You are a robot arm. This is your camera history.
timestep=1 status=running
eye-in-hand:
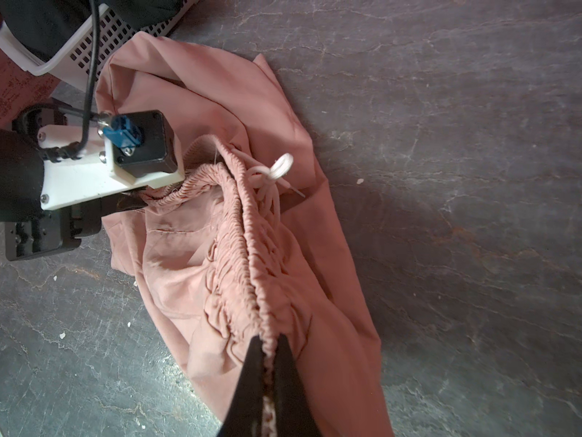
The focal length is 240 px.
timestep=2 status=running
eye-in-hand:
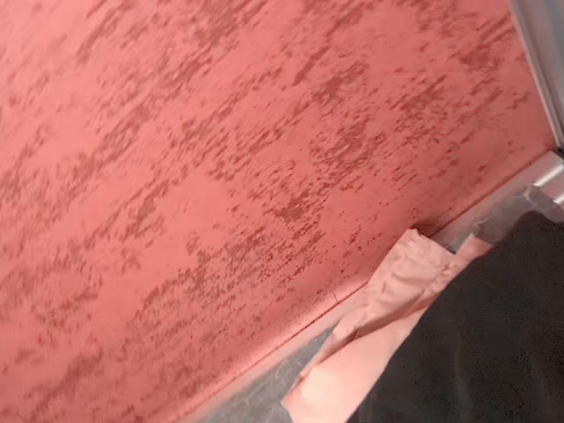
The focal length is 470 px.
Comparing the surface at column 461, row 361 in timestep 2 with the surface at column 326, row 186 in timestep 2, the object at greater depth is the surface at column 326, row 186 in timestep 2.
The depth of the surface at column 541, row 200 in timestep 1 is 234 millimetres.
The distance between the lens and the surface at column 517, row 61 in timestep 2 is 408 millimetres.
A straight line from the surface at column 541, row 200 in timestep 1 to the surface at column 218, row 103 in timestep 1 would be 322 millimetres long.
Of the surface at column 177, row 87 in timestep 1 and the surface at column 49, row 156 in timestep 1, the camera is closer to the surface at column 49, row 156 in timestep 1.
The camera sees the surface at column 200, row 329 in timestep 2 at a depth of 491 millimetres.
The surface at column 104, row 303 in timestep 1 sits 284 millimetres from the camera.
